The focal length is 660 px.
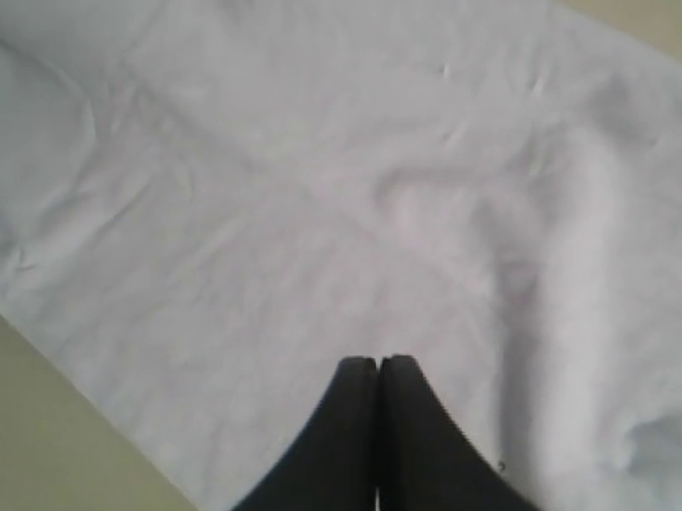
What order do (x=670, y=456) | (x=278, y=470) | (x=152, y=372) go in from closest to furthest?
(x=278, y=470) < (x=670, y=456) < (x=152, y=372)

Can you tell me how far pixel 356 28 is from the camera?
0.855ft

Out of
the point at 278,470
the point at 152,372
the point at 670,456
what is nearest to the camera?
the point at 278,470

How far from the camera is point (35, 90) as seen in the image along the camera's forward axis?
12.35 inches

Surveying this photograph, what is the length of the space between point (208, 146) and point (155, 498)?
0.138 meters

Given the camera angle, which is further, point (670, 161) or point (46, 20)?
point (46, 20)

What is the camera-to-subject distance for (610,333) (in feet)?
0.733

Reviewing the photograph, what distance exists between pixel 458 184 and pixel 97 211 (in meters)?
0.153

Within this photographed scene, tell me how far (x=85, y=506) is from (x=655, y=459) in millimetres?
212

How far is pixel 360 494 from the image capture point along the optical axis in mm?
76

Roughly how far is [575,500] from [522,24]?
0.171m

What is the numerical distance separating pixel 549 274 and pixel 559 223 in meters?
0.018

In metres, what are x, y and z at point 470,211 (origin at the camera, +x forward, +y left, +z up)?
(0.235, -0.046, 0.016)

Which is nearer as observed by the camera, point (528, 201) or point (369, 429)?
point (369, 429)

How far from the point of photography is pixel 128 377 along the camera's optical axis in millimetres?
271

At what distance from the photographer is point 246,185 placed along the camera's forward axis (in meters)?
0.261

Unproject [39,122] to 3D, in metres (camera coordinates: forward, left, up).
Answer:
(0.306, 0.136, 0.060)

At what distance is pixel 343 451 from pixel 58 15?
0.302 meters

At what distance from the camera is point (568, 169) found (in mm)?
227

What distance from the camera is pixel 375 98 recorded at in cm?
25.3

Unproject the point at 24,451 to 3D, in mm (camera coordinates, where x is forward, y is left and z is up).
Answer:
(286, 130, -80)

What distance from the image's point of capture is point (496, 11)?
252 mm

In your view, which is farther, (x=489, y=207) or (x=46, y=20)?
(x=46, y=20)
